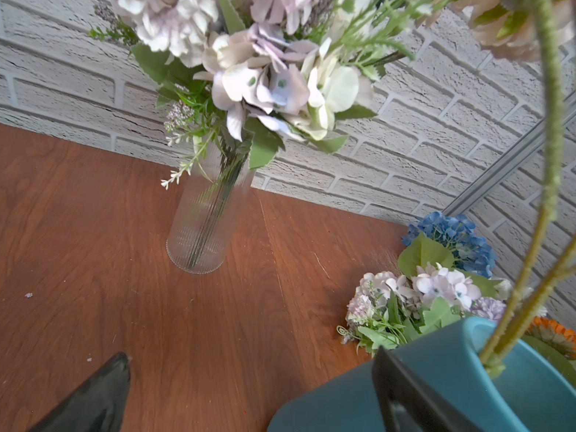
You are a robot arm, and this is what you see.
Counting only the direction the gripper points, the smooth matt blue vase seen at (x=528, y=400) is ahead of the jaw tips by 16 mm.
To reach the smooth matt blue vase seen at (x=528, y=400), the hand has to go right.
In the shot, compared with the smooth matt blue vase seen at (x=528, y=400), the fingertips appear higher.
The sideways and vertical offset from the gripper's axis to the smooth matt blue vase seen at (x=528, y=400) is 151 mm to the right and 55 mm down.
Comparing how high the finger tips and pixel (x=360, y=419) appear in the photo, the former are higher.
